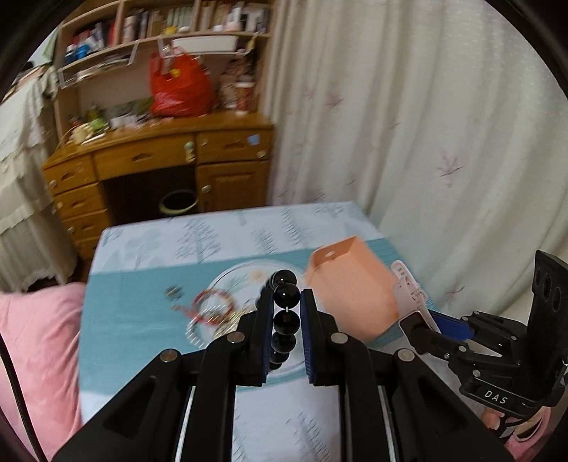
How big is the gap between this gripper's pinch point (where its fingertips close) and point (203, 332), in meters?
0.215

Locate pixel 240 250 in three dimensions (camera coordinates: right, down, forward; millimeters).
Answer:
(-81, 18, 409)

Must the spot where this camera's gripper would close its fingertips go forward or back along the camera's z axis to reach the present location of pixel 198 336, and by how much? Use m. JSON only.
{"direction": "forward", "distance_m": 0.147}

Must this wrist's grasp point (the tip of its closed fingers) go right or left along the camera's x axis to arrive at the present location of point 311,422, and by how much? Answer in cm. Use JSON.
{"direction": "right", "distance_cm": 3.8}

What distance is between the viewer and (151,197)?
3.929 feet

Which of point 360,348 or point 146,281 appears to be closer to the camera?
point 360,348

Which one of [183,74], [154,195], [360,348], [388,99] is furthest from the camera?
[154,195]

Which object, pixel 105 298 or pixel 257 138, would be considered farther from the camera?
pixel 257 138

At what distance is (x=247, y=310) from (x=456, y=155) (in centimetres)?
44.5

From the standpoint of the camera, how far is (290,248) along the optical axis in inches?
17.02

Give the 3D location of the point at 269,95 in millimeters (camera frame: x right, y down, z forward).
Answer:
(-65, -704, 892)

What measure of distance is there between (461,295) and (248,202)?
1007 millimetres

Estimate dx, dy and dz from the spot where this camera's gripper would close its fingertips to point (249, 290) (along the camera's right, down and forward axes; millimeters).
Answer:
(-55, 47, 219)

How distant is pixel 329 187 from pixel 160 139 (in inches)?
27.74

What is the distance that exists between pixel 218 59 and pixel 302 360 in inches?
56.59

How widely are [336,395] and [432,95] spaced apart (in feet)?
1.753

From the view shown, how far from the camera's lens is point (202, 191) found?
97.0cm

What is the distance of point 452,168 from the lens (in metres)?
0.289

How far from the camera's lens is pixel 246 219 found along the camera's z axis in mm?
477

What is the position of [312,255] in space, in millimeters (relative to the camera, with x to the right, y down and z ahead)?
(50, 24, 357)

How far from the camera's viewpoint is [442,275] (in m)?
0.379

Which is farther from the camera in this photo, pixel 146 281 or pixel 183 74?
pixel 183 74

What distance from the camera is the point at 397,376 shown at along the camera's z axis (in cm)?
5.7

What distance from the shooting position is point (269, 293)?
0.118 m

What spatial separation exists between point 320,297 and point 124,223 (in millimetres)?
1178

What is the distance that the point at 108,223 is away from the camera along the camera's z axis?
855mm

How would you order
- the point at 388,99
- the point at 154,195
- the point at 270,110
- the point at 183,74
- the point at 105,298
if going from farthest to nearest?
1. the point at 154,195
2. the point at 270,110
3. the point at 183,74
4. the point at 388,99
5. the point at 105,298
